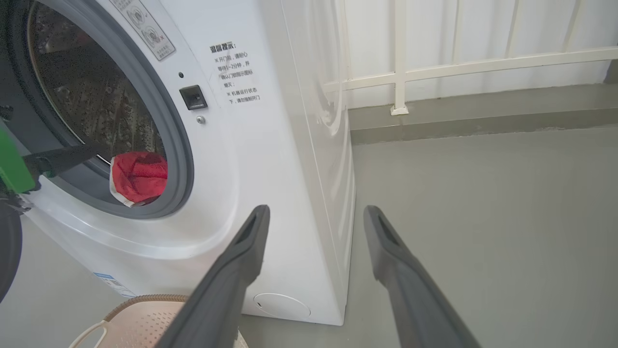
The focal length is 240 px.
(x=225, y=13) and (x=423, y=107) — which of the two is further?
(x=423, y=107)

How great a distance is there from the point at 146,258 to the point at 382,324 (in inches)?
17.36

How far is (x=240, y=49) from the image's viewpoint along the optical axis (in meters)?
0.17

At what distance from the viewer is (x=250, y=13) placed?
159mm

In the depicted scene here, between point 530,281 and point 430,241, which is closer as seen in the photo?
point 530,281

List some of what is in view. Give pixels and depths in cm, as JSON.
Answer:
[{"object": "white railing", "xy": [400, 72], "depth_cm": 87.1}]

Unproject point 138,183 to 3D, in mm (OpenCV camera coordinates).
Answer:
(-295, 17, 402)

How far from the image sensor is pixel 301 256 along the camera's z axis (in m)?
0.31

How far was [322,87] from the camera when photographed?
325 millimetres

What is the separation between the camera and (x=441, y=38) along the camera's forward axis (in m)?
0.80

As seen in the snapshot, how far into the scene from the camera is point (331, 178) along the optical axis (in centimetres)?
36.3

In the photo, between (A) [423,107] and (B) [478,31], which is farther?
(A) [423,107]

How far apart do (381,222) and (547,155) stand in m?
0.95

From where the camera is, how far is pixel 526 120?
0.80 m

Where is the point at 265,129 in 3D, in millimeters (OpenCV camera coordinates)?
(-38, -39, 208)

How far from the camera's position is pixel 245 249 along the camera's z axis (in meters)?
0.08

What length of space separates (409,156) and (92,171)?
0.87m

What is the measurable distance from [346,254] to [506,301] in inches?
11.74
